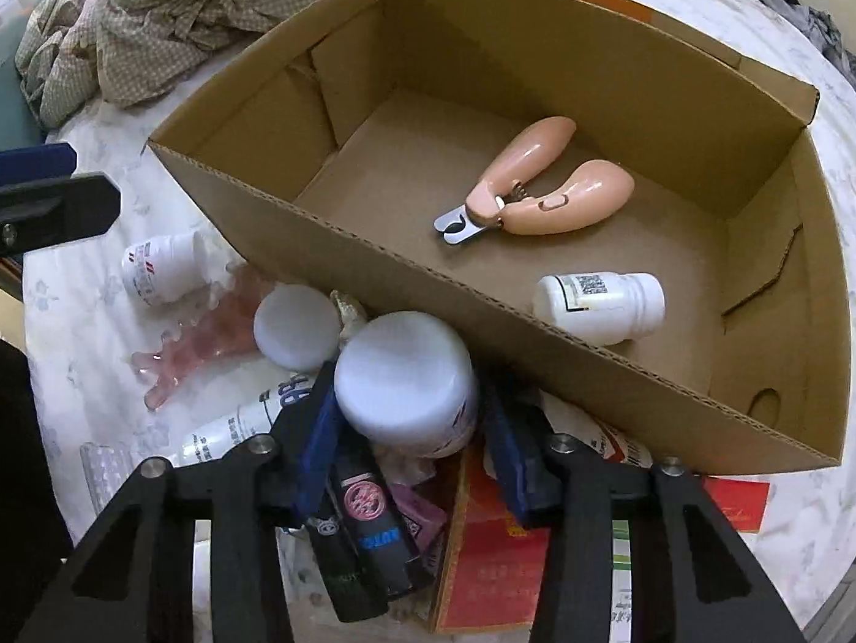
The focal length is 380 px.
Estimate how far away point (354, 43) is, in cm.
20.0
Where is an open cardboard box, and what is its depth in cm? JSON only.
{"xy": [260, 208], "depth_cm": 10.7}
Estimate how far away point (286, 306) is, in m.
0.132
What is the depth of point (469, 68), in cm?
22.2
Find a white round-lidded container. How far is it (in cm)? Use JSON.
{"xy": [296, 328], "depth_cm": 13.0}
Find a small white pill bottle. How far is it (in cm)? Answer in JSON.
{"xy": [601, 308], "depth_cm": 14.3}
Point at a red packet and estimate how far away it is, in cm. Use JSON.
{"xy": [494, 558], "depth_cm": 10.2}
